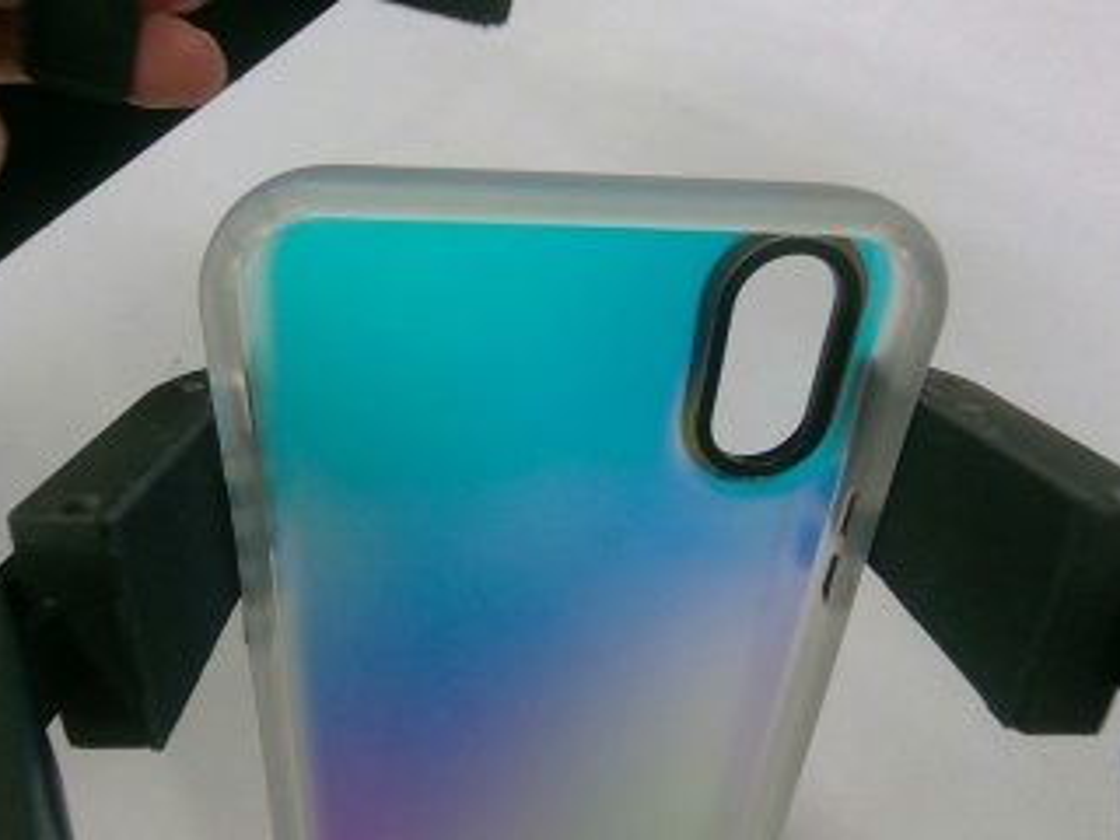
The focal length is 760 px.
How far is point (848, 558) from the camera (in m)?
0.091
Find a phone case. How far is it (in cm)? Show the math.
Location: (547, 582)
Edge pixels: (236, 504), (880, 504)
Size in the image = 880 - 236 = 644 px
Real size: about 7.4 cm
Depth = focal length * real size / size in the image = 760 * 7.4 / 644 = 8.7 cm
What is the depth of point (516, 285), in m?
0.078
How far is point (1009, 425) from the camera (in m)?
0.079
